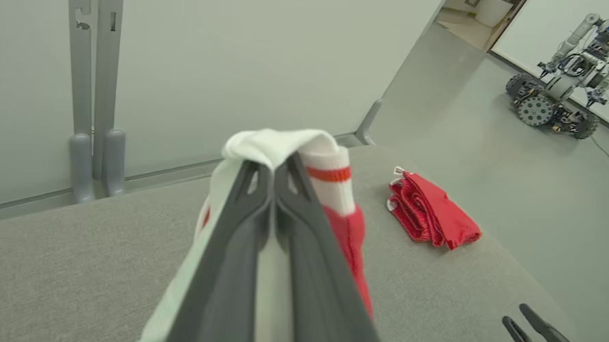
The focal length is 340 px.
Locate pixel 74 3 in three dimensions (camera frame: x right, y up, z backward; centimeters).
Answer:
(-35.6, 26.1, -44.4)

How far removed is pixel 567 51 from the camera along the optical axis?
8.563ft

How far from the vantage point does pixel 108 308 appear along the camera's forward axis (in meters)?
0.324

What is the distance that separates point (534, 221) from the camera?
1869 mm

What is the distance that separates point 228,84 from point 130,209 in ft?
1.397

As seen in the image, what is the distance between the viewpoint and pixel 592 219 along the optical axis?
2115mm

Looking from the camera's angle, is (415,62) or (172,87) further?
(415,62)

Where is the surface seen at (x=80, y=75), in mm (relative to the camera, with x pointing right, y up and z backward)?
(-399, 170, -529)

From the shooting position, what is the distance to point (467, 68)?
3.308 metres

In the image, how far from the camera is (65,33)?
0.464m

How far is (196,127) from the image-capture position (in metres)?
0.792

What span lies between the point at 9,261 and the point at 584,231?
248.9 centimetres

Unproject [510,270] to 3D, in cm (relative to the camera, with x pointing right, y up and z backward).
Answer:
(36.3, -17.3, -64.7)

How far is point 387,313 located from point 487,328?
0.172 meters

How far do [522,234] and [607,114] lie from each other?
2.428 metres

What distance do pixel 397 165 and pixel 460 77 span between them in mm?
2744

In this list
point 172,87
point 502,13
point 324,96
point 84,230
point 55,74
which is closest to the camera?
point 84,230

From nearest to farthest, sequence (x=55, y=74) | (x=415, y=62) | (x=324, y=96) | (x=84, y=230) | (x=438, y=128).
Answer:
(x=84, y=230) → (x=55, y=74) → (x=324, y=96) → (x=438, y=128) → (x=415, y=62)

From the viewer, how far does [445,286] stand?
539mm

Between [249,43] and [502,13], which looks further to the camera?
[502,13]

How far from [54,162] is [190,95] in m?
0.314

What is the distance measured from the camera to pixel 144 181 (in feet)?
2.603

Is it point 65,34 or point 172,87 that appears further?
point 172,87
